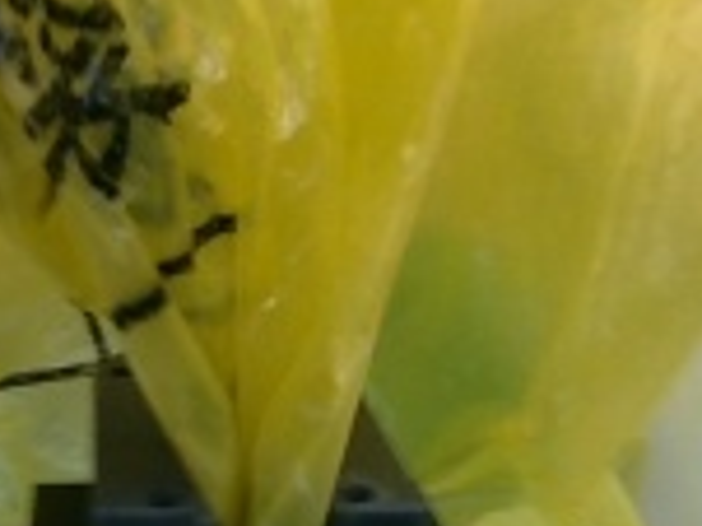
**Question:** Point (430, 411) or the bag seen at (123, 109), which one's closer? Answer in a sentence.
**Answer:** It looks like the bag seen at (123, 109) is nearer.

**Question:** How much distance separates the camera from point (378, 141)? Tell me briefly.
**Answer:** Depth: 9 cm.

**Question:** Say whether point (323, 435) is located less than 20 cm from the camera that shot this. (Y/N)
**Answer:** Y

**Question:** distance from camera to point (155, 225)? Answer in a sentence.
**Answer:** It's about 9 cm away.

**Question:** Give me the range from the camera to point (258, 216). Tell me briefly.
**Answer:** About 9 cm from the camera.

**Question:** Report the depth value at point (360, 76). Answer in a sentence.
**Answer:** It's roughly 9 cm from the lens.

